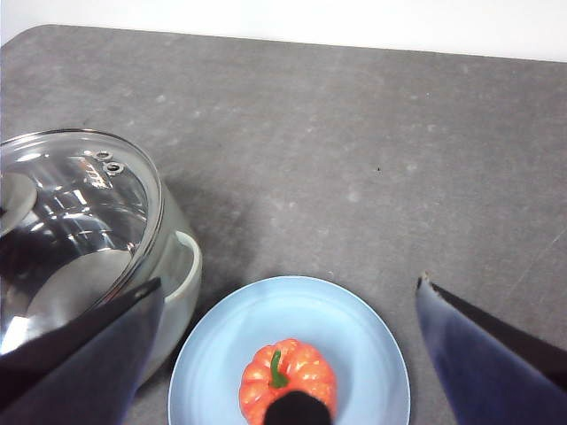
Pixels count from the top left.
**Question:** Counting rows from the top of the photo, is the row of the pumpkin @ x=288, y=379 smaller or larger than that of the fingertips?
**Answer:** The row number is larger for the pumpkin @ x=288, y=379.

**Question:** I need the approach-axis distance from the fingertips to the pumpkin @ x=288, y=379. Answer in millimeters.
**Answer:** 124 millimeters or so.

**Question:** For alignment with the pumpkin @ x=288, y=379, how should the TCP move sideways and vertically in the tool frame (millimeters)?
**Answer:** The offset is 1 millimeter left and 159 millimeters down.

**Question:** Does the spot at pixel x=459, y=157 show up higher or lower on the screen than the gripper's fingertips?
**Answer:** The spot at pixel x=459, y=157 is higher in the 2D image.

